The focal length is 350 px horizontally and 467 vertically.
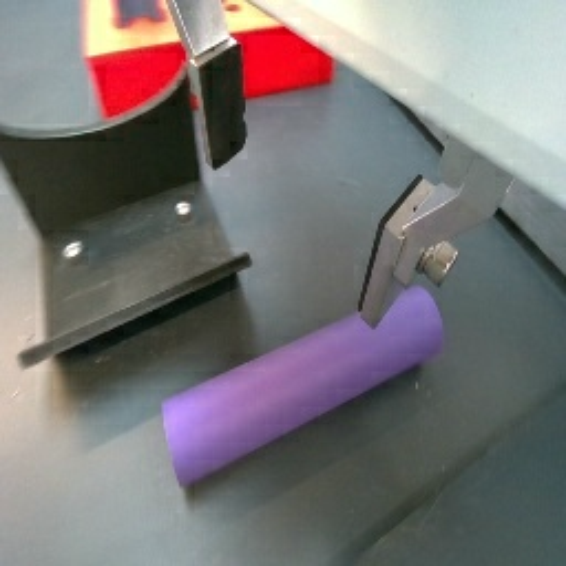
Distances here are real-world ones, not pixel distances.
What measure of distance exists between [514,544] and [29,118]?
417 millimetres

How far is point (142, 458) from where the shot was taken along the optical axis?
178mm

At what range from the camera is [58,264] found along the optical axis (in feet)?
0.74

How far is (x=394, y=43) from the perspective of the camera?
0.07 m

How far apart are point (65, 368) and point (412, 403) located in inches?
7.97

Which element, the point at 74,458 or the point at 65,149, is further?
the point at 65,149

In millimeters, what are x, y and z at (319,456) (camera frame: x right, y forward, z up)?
(23, 182, -69)

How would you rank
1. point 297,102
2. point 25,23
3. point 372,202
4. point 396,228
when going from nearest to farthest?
point 396,228, point 372,202, point 297,102, point 25,23

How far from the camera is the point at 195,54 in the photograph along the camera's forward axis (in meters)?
0.14

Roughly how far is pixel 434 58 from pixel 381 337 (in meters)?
0.13

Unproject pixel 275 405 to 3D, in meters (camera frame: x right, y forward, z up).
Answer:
(-0.001, 0.165, -0.044)

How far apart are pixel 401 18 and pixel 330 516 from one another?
0.16 metres

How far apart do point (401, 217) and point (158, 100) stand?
180 mm

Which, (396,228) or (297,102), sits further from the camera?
(297,102)

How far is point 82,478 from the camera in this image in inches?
6.79

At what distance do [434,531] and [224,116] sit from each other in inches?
6.57

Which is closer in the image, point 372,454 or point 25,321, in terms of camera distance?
point 372,454

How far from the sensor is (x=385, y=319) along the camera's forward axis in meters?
0.19

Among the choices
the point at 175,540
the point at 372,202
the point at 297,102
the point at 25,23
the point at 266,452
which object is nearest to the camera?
the point at 175,540

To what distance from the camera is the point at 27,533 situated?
6.32 inches

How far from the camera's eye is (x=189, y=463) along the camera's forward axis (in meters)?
0.15

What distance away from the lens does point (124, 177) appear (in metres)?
0.24

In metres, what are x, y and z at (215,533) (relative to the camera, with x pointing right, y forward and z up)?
(-0.029, 0.163, -0.090)
